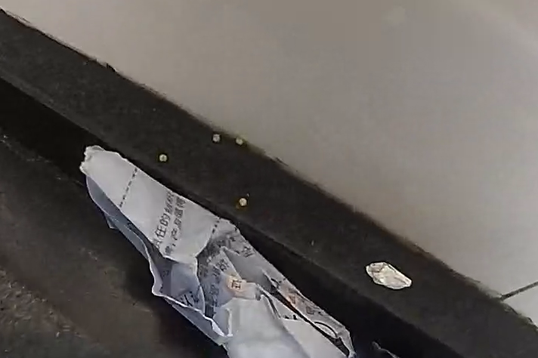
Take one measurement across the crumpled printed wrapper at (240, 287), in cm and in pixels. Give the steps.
Real span ≈ 2.5 cm
Edge pixels: (201, 331), (266, 260)
Apparent span = √((266 − 201)² + (331 − 260)²) = 96 px
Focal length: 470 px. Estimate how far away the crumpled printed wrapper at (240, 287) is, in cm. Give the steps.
Depth = focal length × real span ÷ apparent span = 470 × 2.5 ÷ 96 = 12.2 cm
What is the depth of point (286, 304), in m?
0.120
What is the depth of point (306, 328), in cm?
11.6
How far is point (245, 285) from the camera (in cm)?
11.7
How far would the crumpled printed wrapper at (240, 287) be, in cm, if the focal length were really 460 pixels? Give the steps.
Depth = focal length × real span ÷ apparent span = 460 × 2.5 ÷ 96 = 12.0 cm
